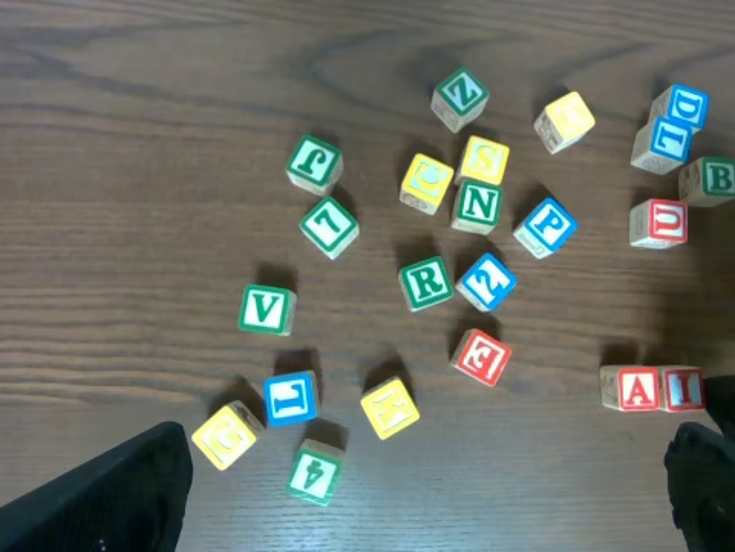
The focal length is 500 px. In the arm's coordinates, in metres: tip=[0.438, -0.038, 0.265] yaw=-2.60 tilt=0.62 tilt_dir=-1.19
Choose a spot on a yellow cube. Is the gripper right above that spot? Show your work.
Yellow cube: at (388, 405)
Going straight down, the gripper lands at: (380, 383)
Error right in the image ≈ 0.006 m
Error up in the image ≈ -0.014 m
Image right, in the arm's axes = (cos(yaw), sin(yaw)) = (cos(-2.60), sin(-2.60)) = (-0.857, -0.516)
Image up, in the arm's axes = (-sin(yaw), cos(yaw)) = (0.516, -0.857)
Move = error right × image right + error up × image up = 0.006 × (-0.857, -0.516) + (-0.014) × (0.516, -0.857) = (-0.012, 0.009) m
Goal = tip + move = (0.438, -0.038) + (-0.012, 0.009) = (0.426, -0.029) m
Length of the move = √((-0.012)² + 0.009²) = 0.015 m
Lined up (within 0.02 m)? 0.015 < 0.02, so yes
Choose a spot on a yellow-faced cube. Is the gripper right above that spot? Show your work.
Yellow-faced cube: at (487, 154)
Going straight down, the gripper lands at: (380, 383)
Error right in the image ≈ 0.072 m
Error up in the image ≈ 0.163 m
Image right, in the arm's axes = (cos(yaw), sin(yaw)) = (cos(-2.60), sin(-2.60)) = (-0.857, -0.516)
Image up, in the arm's axes = (-sin(yaw), cos(yaw)) = (0.516, -0.857)
Move = error right × image right + error up × image up = 0.072 × (-0.857, -0.516) + 0.163 × (0.516, -0.857) = (0.022, -0.177) m
Goal = tip + move = (0.438, -0.038) + (0.022, -0.177) = (0.460, -0.215) m
Length of the move = √(0.022² + (-0.177)²) = 0.178 m
Lined up (within 0.02 m)? 0.178 ≥ 0.02, so no
